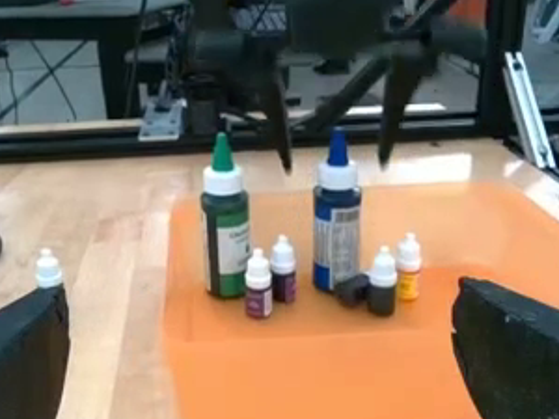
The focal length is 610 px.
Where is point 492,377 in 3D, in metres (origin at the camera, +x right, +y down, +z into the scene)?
(0.032, 0.026, 0.099)

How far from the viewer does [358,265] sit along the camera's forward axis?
1.451 feet

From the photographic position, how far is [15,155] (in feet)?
2.326

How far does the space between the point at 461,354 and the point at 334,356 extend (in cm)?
19.1

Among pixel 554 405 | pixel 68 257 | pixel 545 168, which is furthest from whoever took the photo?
pixel 545 168

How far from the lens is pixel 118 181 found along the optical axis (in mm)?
644

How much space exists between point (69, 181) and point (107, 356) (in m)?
0.323

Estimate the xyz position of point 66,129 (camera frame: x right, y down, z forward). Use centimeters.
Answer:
(-28.5, -10.7, 77.2)

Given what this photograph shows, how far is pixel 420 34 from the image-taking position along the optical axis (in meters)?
0.373

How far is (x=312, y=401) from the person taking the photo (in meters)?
0.305

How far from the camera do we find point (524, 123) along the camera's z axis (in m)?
0.676

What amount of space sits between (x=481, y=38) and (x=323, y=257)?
175mm

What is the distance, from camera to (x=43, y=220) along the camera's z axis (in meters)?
0.554

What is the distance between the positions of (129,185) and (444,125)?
0.385 m

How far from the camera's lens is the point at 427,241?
46.1 centimetres

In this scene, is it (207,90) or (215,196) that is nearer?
(215,196)

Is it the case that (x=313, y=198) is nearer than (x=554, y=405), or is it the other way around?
(x=554, y=405)

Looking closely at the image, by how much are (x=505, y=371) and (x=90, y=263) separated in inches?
17.03

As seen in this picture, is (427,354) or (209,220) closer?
(427,354)

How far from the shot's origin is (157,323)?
40.8 centimetres

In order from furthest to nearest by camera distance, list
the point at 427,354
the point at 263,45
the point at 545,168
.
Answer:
the point at 545,168, the point at 263,45, the point at 427,354

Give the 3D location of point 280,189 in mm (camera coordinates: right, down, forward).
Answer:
(-2, -21, 622)

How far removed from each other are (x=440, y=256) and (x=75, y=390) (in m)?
0.274
